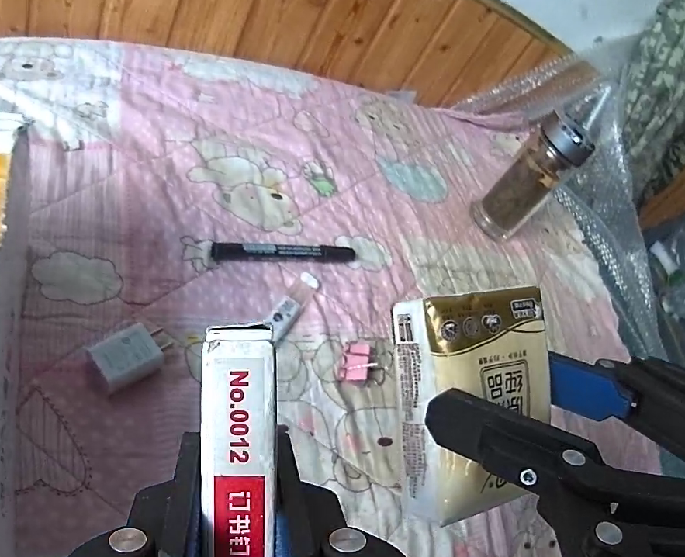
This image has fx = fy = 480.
Input: Compute the depth of pixel (514, 513) in camera coordinates.
a) 25 cm
b) 80 cm
c) 37 cm
d) 54 cm
Output: c) 37 cm
Input: In the actual world, pixel (476, 384) is how far from pixel (437, 550)?
a) 111 cm
b) 52 cm
c) 24 cm
Output: c) 24 cm
Input: Estimate depth: pixel (426, 173).
a) 107 cm
b) 325 cm
c) 187 cm
d) 62 cm
Output: d) 62 cm
Input: For this image, determine the depth of pixel (162, 434).
a) 45 cm
b) 76 cm
c) 27 cm
d) 16 cm
Output: c) 27 cm
Input: From where this photo was taken, how far away is pixel (385, 336)?
a) 19 cm
b) 88 cm
c) 41 cm
Output: c) 41 cm
Input: From where this photo was taken, how far away is pixel (476, 384)?
a) 9 cm
b) 14 cm
Output: b) 14 cm
